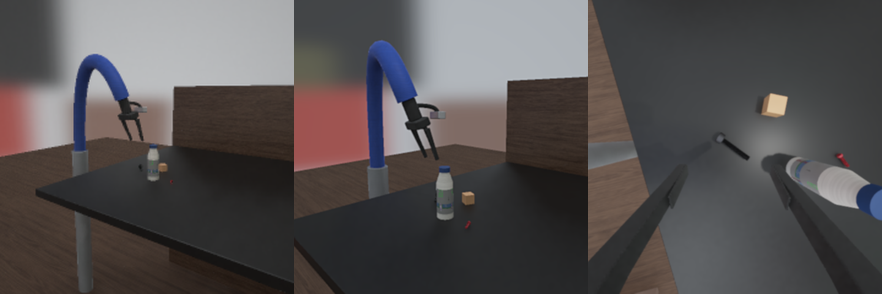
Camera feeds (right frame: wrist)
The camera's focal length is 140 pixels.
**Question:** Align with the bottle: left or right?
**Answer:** right

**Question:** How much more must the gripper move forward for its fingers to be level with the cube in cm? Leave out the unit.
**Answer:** 13.2

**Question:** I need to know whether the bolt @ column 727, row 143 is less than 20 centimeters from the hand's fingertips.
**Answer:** yes

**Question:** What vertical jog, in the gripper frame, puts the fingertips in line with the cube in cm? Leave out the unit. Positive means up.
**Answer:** 3.6

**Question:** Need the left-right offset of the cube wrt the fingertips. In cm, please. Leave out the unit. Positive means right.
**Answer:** 7.3

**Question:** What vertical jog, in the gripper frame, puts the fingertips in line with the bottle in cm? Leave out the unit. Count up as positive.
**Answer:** -3.4

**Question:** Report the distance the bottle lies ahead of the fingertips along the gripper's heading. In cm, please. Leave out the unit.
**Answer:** 1.9

